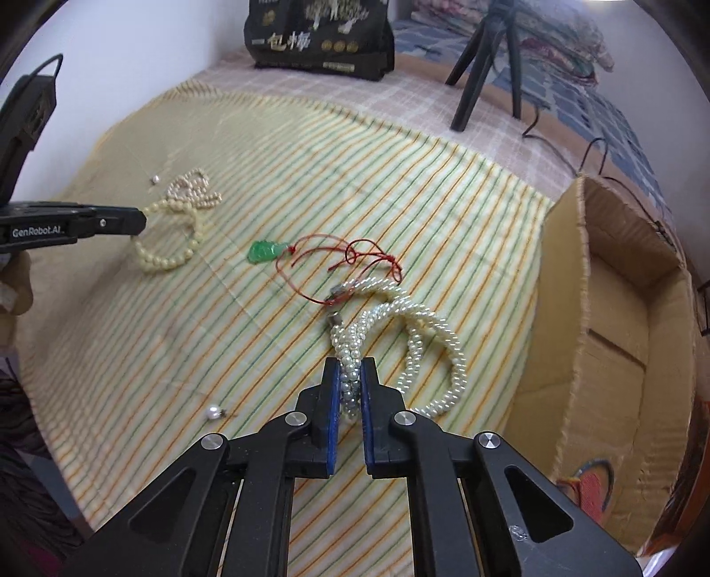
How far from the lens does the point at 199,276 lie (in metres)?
0.170

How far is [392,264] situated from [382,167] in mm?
92

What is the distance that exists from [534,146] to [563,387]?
0.969 ft

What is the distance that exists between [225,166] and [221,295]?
130 mm

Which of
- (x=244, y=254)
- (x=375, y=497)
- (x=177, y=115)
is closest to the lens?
(x=375, y=497)

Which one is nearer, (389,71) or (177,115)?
(177,115)

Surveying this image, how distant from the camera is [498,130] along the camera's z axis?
9.56 inches

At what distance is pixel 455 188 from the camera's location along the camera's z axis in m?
0.196

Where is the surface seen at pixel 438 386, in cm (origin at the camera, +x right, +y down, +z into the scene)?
(5.0, 5.1, 14.1)

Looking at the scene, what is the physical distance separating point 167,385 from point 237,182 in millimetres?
166

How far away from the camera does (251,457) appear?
60 mm

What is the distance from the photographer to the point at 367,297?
0.531 feet

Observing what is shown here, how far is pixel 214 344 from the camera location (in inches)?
5.97

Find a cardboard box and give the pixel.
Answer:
(621,337)

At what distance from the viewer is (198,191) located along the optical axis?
20.0 cm

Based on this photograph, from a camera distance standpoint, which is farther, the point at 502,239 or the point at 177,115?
the point at 177,115

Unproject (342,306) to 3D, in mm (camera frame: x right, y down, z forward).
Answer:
(-4, 6, 160)

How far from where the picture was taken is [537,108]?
0.285 metres

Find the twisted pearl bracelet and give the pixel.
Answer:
(426, 337)
